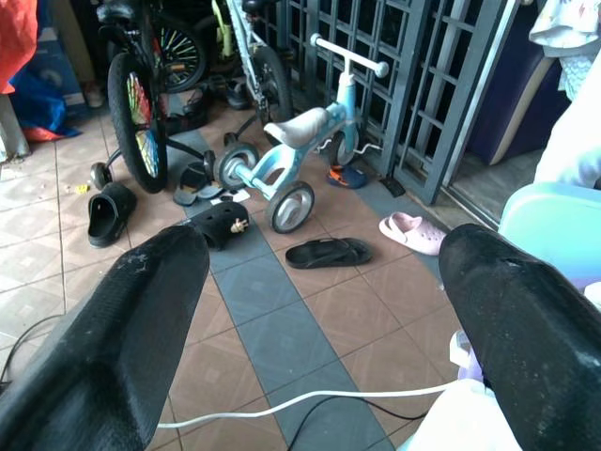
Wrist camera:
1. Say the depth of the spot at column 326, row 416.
About 32.7 in
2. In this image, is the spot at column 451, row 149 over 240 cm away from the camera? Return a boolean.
False
